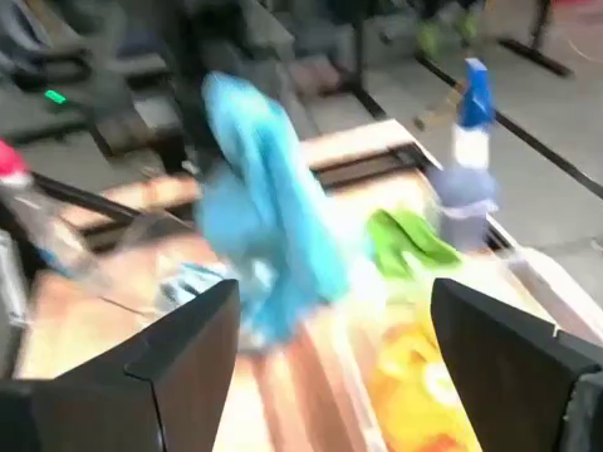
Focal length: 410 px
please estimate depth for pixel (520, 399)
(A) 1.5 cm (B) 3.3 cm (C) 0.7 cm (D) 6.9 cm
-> D
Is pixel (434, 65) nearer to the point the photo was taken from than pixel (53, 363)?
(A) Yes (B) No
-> B
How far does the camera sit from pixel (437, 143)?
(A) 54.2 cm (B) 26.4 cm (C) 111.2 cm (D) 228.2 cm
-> D
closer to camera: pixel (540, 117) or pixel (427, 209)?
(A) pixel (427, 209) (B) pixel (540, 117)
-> A
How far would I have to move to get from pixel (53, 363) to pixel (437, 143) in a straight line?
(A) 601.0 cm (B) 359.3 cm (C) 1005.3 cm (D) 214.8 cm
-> D
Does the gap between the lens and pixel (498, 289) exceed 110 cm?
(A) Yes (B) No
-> B
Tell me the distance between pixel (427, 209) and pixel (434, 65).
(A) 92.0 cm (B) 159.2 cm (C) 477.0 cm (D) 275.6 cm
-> D
